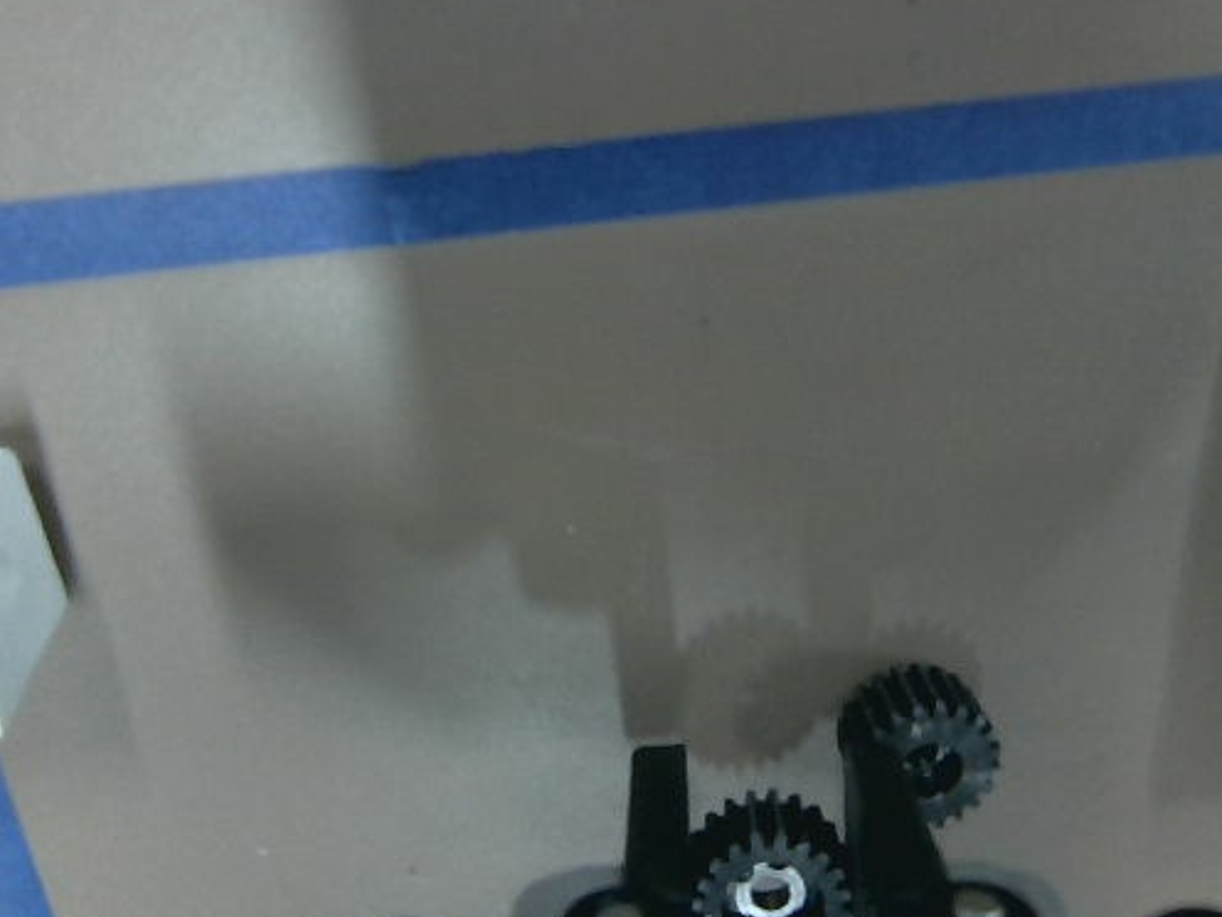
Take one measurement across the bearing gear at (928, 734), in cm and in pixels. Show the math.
Physical span ≈ 2.2 cm
Edge pixels: (874, 677), (984, 793)
Span in pixels = √((984 − 874)² + (793 − 677)²) = 160 px
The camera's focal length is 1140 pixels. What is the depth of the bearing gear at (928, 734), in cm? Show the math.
Depth = focal length × physical span / span in pixels = 1140 × 2.2 / 160 = 15.7 cm
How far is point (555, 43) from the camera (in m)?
0.134
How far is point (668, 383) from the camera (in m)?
0.150
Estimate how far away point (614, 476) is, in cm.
15.4
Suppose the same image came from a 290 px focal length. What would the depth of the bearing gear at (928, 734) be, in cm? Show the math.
Depth = focal length × physical span / span in pixels = 290 × 2.2 / 160 = 4.0 cm
